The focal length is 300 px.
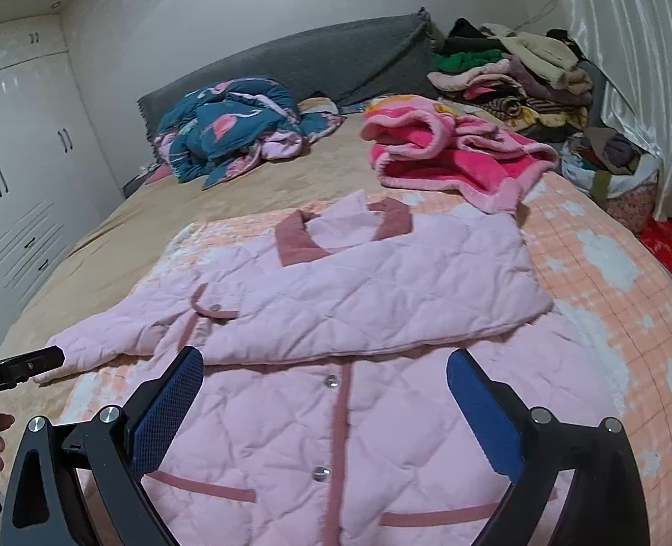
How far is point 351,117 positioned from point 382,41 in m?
0.642

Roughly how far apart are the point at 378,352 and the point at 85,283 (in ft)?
3.142

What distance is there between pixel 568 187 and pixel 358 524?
2.395 feet

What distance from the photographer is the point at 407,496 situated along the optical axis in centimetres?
18.1

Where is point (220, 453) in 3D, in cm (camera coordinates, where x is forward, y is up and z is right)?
(23.7, -17.5, -11.0)

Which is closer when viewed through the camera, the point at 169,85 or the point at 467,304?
the point at 467,304

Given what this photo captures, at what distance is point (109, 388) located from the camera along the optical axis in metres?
0.355

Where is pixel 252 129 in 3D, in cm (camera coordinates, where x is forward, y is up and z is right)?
(106.2, 56.6, -32.8)

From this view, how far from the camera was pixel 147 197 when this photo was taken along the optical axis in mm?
1321

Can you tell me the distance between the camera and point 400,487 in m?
0.189

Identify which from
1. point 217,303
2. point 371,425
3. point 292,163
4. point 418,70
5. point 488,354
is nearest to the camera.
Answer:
point 371,425

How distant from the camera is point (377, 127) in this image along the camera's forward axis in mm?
767

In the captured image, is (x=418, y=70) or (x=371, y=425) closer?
(x=371, y=425)

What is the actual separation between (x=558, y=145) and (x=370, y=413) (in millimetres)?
1688

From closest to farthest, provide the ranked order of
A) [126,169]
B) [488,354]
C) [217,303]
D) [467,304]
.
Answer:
[488,354], [467,304], [217,303], [126,169]

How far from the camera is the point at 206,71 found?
5.426 ft

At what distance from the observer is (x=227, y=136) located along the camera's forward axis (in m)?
1.067

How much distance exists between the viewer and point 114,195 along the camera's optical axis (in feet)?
7.474

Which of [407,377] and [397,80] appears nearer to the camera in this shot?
[407,377]

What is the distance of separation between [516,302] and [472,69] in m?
1.482

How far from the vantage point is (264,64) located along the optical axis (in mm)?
1610

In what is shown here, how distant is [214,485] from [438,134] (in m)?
0.711

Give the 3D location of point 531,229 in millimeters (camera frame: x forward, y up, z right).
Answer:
(439, 73, 339)
